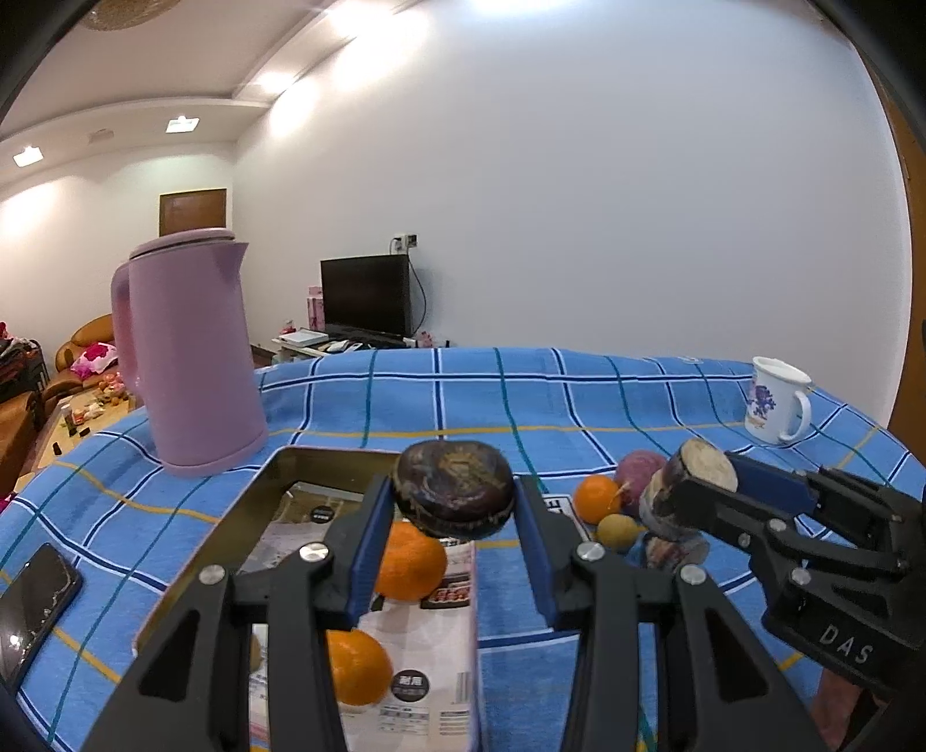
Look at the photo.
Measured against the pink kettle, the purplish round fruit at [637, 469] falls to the right in the image.
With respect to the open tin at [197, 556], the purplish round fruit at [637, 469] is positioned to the right in the frame.
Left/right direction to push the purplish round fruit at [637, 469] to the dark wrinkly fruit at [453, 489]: left.
